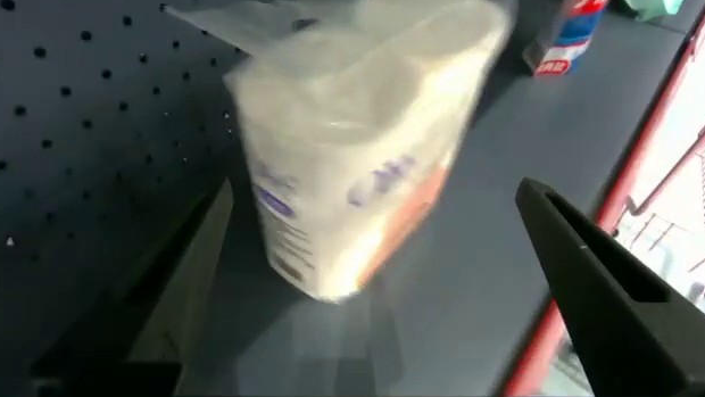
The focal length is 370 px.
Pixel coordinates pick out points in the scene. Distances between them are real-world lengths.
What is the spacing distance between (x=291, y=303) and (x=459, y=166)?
19.8 cm

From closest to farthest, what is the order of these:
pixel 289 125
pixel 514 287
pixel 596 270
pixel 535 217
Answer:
pixel 596 270 → pixel 535 217 → pixel 289 125 → pixel 514 287

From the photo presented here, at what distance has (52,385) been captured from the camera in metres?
0.059

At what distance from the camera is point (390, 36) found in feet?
0.561

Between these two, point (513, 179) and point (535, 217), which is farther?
point (513, 179)

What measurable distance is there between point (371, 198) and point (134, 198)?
0.231 metres

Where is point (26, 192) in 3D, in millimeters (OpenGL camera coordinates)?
(-223, 4, -249)

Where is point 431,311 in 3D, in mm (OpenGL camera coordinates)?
(56, -79, -260)

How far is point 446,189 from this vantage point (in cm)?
33.1

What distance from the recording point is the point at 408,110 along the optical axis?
154mm

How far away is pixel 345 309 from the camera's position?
0.853 feet

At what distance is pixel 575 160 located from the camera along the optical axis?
356 millimetres

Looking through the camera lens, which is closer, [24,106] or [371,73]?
[371,73]

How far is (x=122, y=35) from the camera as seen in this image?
248 mm

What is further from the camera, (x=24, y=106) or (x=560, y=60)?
(x=560, y=60)

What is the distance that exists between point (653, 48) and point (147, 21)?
1.965 ft

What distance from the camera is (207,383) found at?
23.0cm

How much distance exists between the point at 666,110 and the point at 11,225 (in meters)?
0.626

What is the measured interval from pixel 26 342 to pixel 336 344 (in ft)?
0.706

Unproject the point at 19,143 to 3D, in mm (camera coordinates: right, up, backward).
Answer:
(-214, 35, -234)

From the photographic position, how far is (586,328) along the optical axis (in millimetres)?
86

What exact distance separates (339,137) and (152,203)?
0.242m

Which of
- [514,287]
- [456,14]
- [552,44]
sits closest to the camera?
[456,14]
